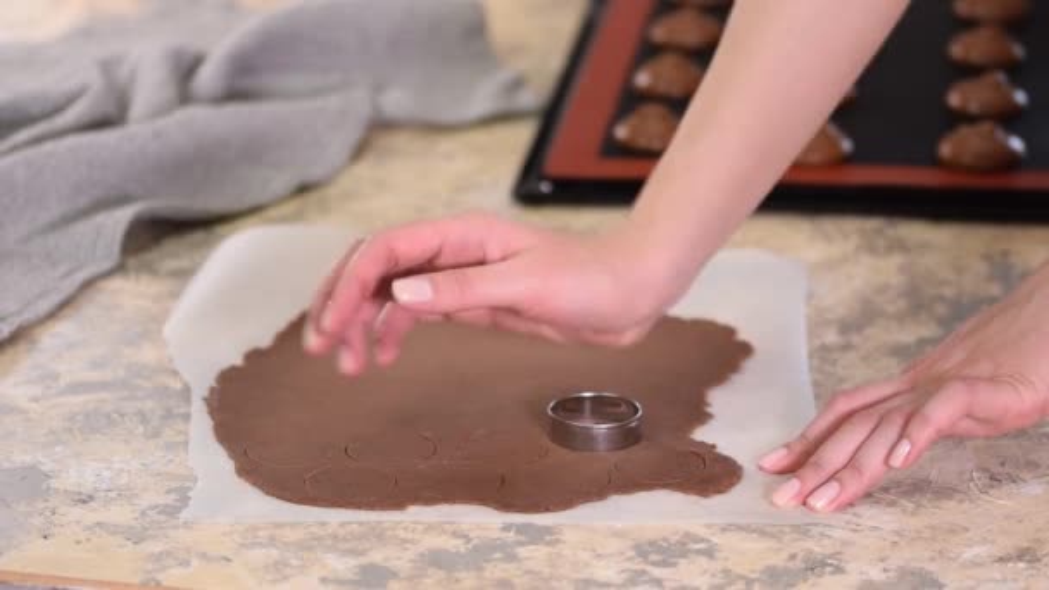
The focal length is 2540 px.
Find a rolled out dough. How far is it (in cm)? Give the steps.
Position in the image: (471, 420)
Opposite edges: (218, 430), (709, 414)
Size in the image = √((709 - 218)² + (430 - 414)²) = 491 px
Actual size ≈ 23.1 cm
Distance = focal length · actual size / size in the image = 2540 · 23.1 / 491 = 119.5 cm
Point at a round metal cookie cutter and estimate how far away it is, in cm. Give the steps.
Position in the image: (596, 421)
Opposite edges: (551, 421), (640, 423)
Size in the image = √((640 - 551)² + (423 - 421)²) = 89 px
Actual size ≈ 4.1 cm
Distance = focal length · actual size / size in the image = 2540 · 4.1 / 89 = 117.0 cm
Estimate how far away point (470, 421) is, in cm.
119.2
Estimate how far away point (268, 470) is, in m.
1.144
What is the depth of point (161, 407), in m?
1.213
